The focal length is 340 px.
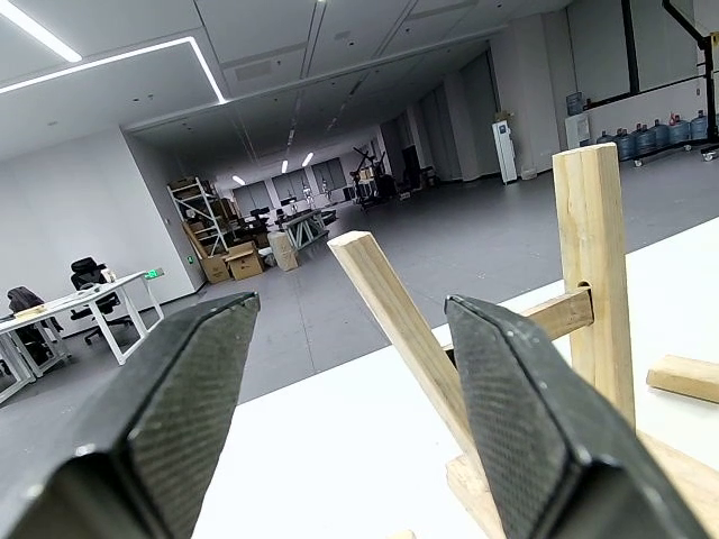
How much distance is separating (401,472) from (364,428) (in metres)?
0.08

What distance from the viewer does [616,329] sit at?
216 millimetres

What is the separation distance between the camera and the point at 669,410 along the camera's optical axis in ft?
0.92

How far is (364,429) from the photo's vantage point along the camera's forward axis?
0.39 meters

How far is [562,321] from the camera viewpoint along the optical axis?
8.35 inches

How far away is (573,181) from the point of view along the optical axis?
21.6 cm

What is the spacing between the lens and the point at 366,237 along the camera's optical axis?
179mm

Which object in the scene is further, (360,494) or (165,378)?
(360,494)

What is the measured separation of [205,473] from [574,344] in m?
0.26

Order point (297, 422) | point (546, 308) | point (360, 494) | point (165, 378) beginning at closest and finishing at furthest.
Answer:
point (165, 378) < point (546, 308) < point (360, 494) < point (297, 422)

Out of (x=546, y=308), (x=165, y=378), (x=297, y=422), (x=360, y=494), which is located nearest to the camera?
(x=165, y=378)

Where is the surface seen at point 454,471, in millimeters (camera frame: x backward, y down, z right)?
(-262, 141, 73)

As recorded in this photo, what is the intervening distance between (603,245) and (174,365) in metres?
0.24

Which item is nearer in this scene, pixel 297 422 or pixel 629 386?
pixel 629 386

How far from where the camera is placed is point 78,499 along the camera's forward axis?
4.8cm

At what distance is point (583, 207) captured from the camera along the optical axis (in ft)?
0.71

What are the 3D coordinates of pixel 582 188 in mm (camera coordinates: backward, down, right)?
(-213, -62, 139)

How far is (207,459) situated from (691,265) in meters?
0.64

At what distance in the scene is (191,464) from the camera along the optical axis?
0.211ft

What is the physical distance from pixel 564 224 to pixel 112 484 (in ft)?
0.85

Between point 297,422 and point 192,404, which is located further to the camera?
point 297,422

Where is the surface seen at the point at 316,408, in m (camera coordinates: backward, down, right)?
(-0.446, 0.159, -0.056)

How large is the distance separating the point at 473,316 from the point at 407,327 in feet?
0.33
